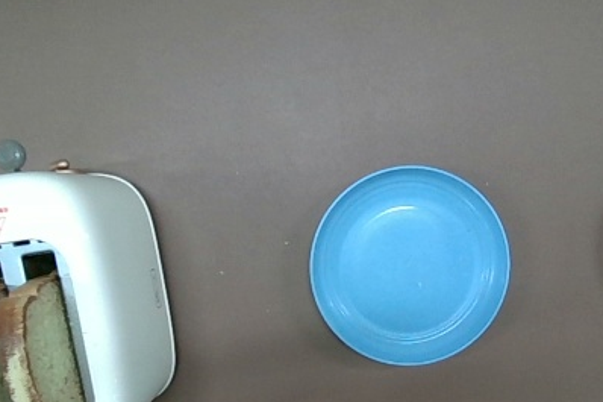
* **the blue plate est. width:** 19.8 centimetres
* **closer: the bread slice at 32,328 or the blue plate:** the bread slice
